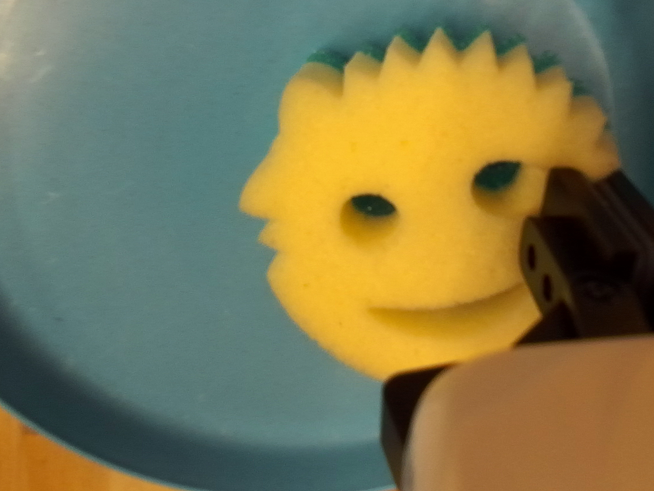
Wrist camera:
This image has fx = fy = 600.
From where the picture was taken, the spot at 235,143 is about 19 centimetres away.
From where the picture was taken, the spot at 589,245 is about 13 centimetres away.
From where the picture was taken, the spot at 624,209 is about 13 centimetres away.
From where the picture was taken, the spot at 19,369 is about 22 centimetres away.
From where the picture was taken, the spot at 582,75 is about 18 centimetres away.
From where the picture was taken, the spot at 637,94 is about 18 centimetres away.
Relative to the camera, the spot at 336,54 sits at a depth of 18 centimetres.
